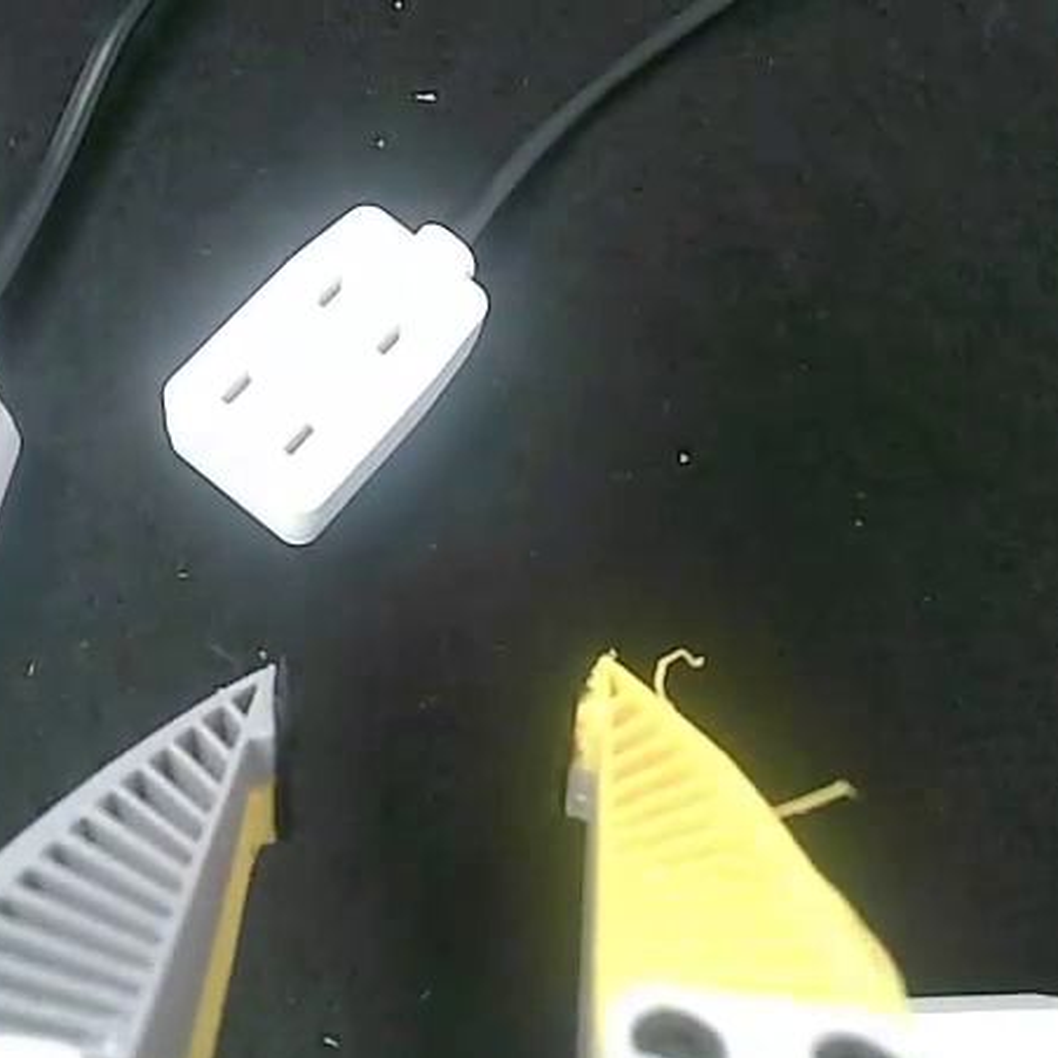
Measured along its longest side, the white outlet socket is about 56 millimetres.
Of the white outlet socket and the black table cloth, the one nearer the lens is the white outlet socket.
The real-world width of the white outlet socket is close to 31 millimetres.
